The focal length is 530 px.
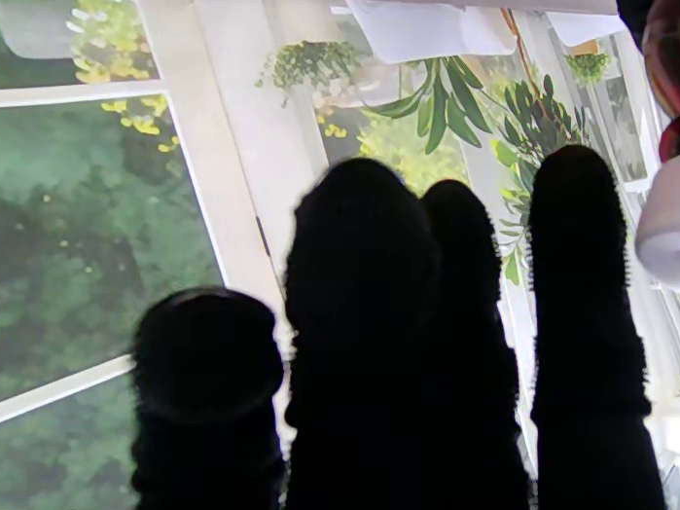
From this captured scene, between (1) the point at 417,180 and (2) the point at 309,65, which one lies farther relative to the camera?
(1) the point at 417,180

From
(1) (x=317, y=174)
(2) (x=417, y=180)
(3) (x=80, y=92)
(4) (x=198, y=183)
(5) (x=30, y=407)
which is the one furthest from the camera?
(2) (x=417, y=180)

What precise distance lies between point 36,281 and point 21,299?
1.5cm

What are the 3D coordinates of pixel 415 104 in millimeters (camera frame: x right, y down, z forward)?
(92, -177, 620)

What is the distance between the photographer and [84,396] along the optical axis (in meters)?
0.429

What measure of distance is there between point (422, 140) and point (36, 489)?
47.6 centimetres

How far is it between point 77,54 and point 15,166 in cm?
10.0

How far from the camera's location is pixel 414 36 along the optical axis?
63.4 cm

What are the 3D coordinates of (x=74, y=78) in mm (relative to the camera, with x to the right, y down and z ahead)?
(-198, -135, 444)

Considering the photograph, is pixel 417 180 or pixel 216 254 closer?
pixel 216 254

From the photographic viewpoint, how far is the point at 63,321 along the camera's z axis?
427 mm

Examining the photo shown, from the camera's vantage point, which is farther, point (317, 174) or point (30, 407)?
point (317, 174)

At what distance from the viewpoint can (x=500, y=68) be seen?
74.2 cm

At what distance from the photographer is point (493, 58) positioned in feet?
2.415

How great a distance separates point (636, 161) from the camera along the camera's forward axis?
101.1 cm

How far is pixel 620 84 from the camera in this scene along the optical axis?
1024 mm

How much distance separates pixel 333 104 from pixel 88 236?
258 millimetres

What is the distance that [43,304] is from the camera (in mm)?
421

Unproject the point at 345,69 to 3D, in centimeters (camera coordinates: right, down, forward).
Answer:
(0.9, -19.6, 56.7)

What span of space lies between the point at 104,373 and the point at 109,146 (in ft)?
0.574

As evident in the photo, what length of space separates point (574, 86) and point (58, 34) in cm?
78.9

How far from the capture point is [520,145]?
738mm

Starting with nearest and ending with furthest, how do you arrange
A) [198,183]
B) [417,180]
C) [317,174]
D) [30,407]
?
1. [30,407]
2. [198,183]
3. [317,174]
4. [417,180]
